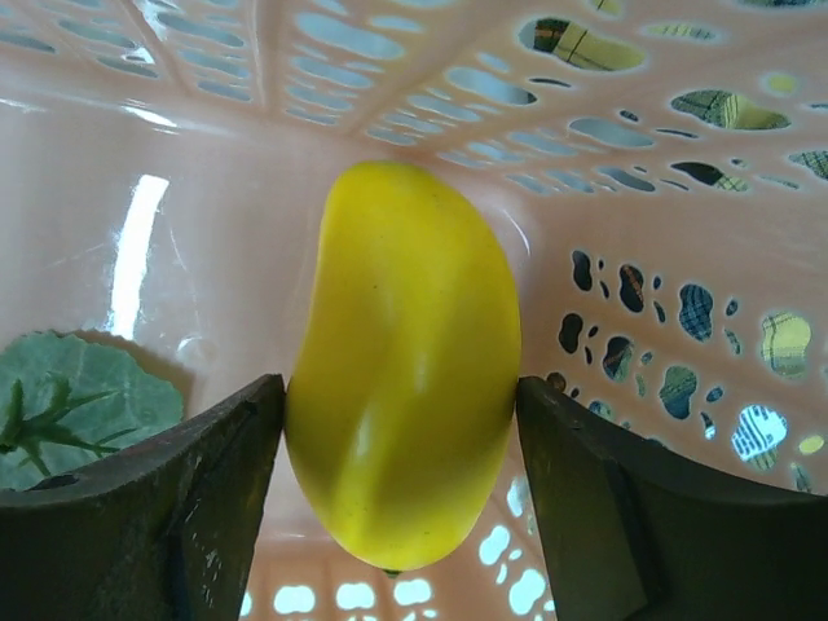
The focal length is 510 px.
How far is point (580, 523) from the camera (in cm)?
9.6
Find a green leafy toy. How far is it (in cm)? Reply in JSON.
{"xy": [64, 401], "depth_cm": 16.1}
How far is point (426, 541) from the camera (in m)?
0.132
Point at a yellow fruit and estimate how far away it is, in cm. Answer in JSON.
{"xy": [406, 364], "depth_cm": 11.7}
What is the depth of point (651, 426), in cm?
13.4
